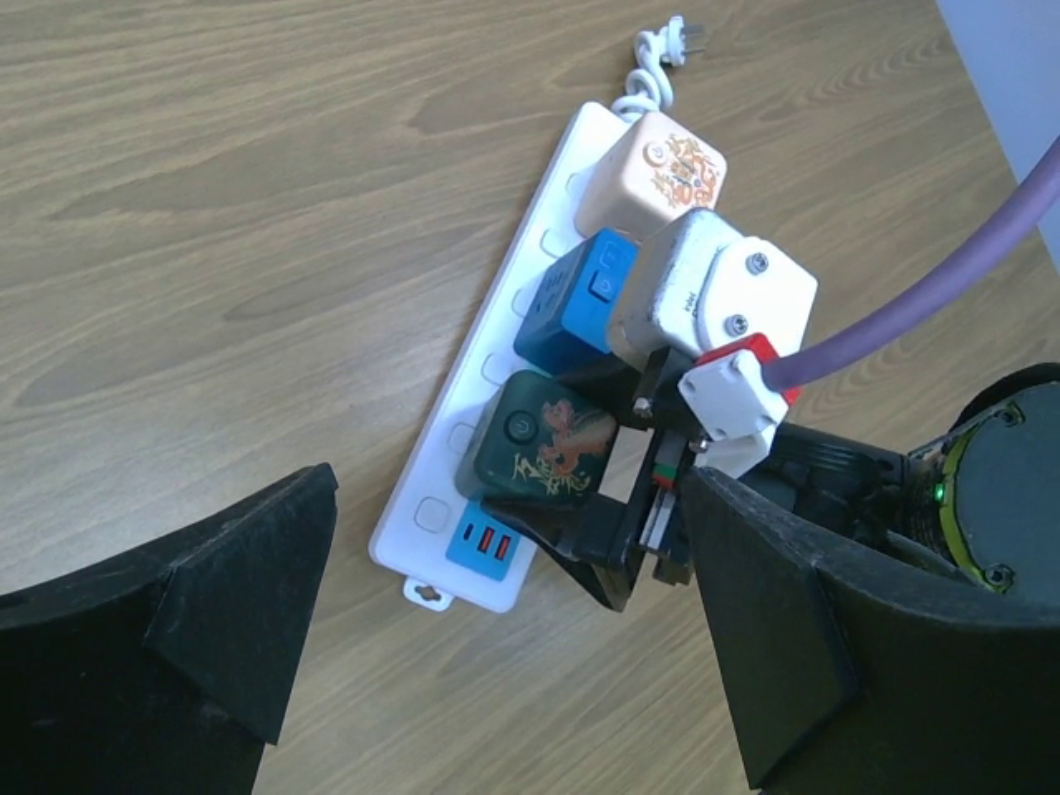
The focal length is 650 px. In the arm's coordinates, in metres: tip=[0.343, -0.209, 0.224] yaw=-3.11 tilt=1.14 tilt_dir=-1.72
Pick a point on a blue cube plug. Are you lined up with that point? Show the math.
Blue cube plug: at (560, 338)
Where the gripper would land if lowered vertically: (382, 516)
Gap right in the picture ≈ 0.072 m
Gap up in the picture ≈ 0.082 m
Picture right, in the arm's axes = (cos(yaw), sin(yaw)) = (cos(-3.11), sin(-3.11)) = (-1.000, -0.032)
Picture up, in the arm's axes = (-sin(yaw), cos(yaw)) = (0.032, -1.000)
Move = gap right × picture right + gap up × picture up = 0.072 × (-1.000, -0.032) + 0.082 × (0.032, -1.000) = (-0.069, -0.084) m
Target = tip + move = (0.343, -0.209) + (-0.069, -0.084) = (0.274, -0.293) m
Distance to move = √((-0.069)² + (-0.084)²) = 0.109 m
Lined up (within 0.02 m)? 0.109 ≥ 0.02, so no
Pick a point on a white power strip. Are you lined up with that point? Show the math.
White power strip: at (414, 534)
Where the gripper would land if lowered vertically: (382, 516)
Gap right in the picture ≈ 0.016 m
Gap up in the picture ≈ -0.010 m
Picture right, in the arm's axes = (cos(yaw), sin(yaw)) = (cos(-3.11), sin(-3.11)) = (-1.000, -0.032)
Picture up, in the arm's axes = (-sin(yaw), cos(yaw)) = (0.032, -1.000)
Move = gap right × picture right + gap up × picture up = 0.016 × (-1.000, -0.032) + (-0.010) × (0.032, -1.000) = (-0.016, 0.009) m
Target = tip + move = (0.343, -0.209) + (-0.016, 0.009) = (0.327, -0.200) m
Distance to move = √((-0.016)² + 0.009²) = 0.018 m
Lined up (within 0.02 m)? 0.018 < 0.02, so yes
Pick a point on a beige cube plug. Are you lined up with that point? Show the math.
Beige cube plug: at (660, 173)
Where the gripper would land if lowered vertically: (382, 516)
Gap right in the picture ≈ 0.123 m
Gap up in the picture ≈ 0.172 m
Picture right, in the arm's axes = (cos(yaw), sin(yaw)) = (cos(-3.11), sin(-3.11)) = (-1.000, -0.032)
Picture up, in the arm's axes = (-sin(yaw), cos(yaw)) = (0.032, -1.000)
Move = gap right × picture right + gap up × picture up = 0.123 × (-1.000, -0.032) + 0.172 × (0.032, -1.000) = (-0.117, -0.176) m
Target = tip + move = (0.343, -0.209) + (-0.117, -0.176) = (0.226, -0.385) m
Distance to move = √((-0.117)² + (-0.176)²) = 0.211 m
Lined up (within 0.02 m)? 0.211 ≥ 0.02, so no
